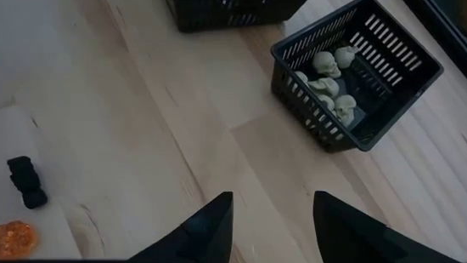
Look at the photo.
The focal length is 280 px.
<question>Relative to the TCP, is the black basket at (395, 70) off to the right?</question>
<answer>yes</answer>
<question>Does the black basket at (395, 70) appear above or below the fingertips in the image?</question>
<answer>above</answer>
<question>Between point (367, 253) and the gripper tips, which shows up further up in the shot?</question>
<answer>the gripper tips</answer>
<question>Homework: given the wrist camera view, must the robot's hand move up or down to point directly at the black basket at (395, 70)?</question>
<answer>up</answer>
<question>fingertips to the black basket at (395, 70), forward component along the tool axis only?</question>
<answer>0.218 meters</answer>
